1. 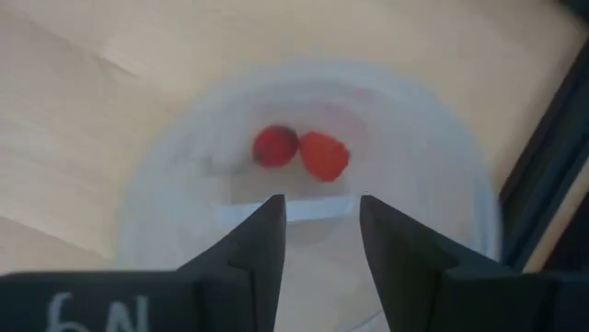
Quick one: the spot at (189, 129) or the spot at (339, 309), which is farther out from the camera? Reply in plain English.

The spot at (339, 309), I'd say.

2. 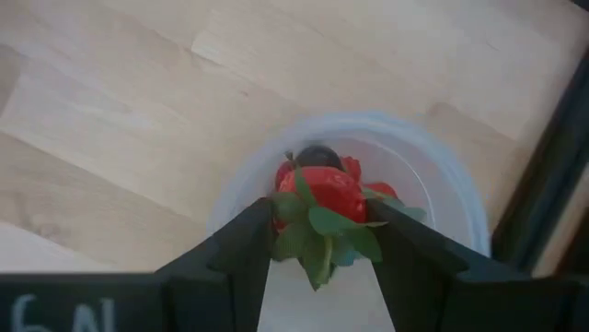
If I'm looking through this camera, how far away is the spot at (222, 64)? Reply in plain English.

17.9 cm or so.

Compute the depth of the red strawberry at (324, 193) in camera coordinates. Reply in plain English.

Approximately 9.8 cm.

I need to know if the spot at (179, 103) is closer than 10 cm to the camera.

no

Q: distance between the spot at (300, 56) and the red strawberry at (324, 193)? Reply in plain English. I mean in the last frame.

Roughly 11.3 cm in a straight line.

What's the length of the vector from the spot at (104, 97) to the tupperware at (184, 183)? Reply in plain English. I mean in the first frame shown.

Looks like 5.7 cm.

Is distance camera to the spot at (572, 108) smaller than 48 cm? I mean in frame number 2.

yes

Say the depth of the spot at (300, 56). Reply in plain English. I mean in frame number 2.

18.2 cm or so.

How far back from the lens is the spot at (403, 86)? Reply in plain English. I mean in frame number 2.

I'd say 18.8 cm.

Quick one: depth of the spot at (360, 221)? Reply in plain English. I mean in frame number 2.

9.9 cm.

